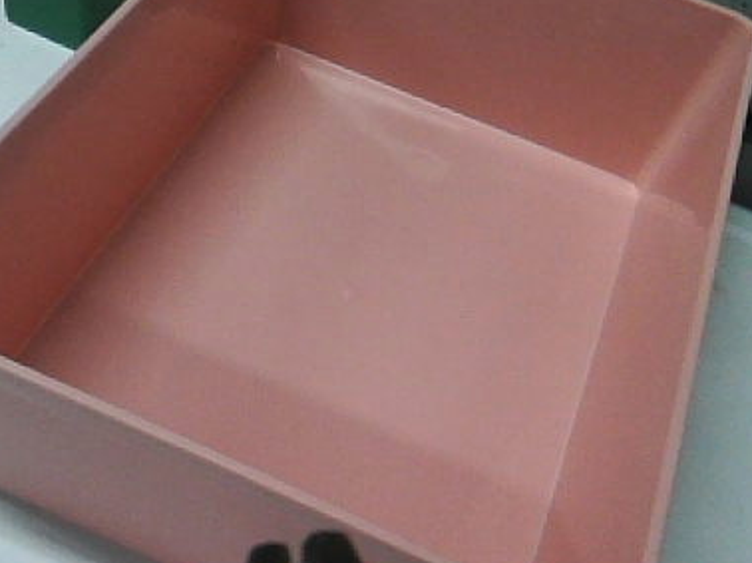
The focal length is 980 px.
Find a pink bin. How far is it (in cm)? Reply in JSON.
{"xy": [343, 245], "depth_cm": 45.6}
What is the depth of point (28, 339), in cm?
39.4
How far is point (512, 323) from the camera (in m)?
0.444
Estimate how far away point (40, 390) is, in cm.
27.4
